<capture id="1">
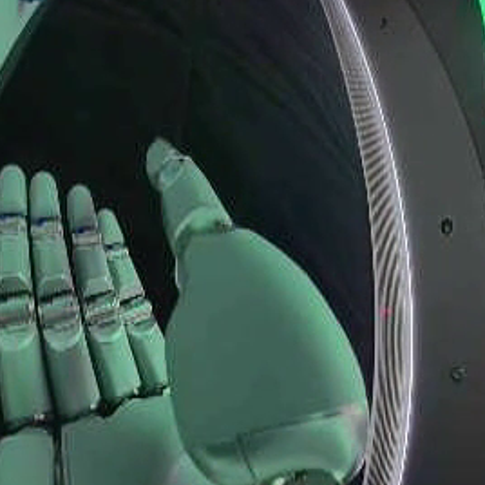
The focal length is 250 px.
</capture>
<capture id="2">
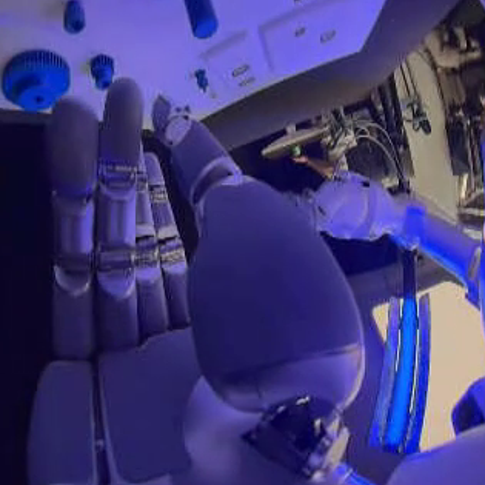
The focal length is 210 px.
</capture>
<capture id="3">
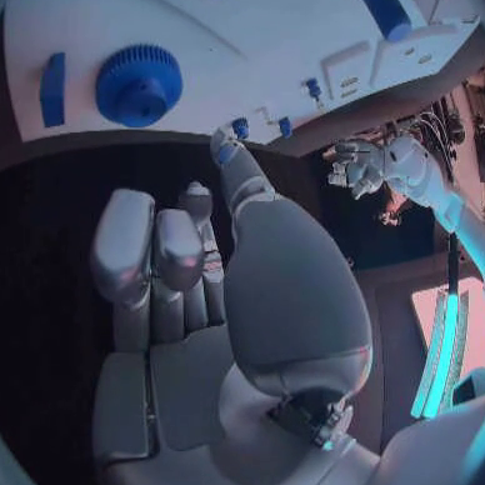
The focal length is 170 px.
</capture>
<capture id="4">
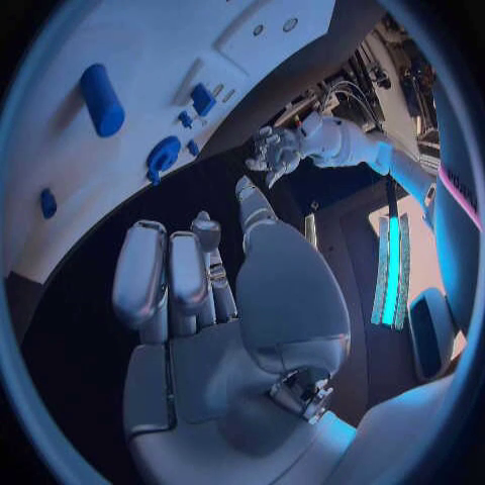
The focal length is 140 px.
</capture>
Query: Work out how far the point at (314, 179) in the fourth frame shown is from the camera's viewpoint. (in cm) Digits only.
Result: 230.0
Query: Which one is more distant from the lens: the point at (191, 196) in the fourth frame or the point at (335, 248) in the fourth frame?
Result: point at (335, 248) in the fourth frame
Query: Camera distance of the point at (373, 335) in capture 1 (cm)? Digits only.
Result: 115.3
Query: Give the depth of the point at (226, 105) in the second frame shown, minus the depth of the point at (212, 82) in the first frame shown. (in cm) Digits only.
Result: -45.8
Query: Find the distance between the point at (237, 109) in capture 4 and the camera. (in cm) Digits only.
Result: 24.2
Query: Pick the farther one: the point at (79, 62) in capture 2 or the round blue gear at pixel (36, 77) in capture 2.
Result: point at (79, 62) in capture 2
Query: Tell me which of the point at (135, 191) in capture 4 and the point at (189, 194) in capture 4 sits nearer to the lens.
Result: point at (135, 191) in capture 4
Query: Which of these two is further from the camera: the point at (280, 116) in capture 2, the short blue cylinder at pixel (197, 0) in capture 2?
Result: point at (280, 116) in capture 2
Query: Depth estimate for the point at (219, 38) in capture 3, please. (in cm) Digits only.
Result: 7.4
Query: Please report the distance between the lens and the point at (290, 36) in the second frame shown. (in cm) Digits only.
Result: 18.8
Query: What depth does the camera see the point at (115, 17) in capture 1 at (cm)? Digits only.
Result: 56.5
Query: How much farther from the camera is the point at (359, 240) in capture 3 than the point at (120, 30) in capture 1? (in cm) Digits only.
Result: 176.1
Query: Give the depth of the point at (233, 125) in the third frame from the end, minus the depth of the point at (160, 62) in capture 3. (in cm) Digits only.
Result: 38.4
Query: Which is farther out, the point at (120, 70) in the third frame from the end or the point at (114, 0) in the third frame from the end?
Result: point at (120, 70) in the third frame from the end
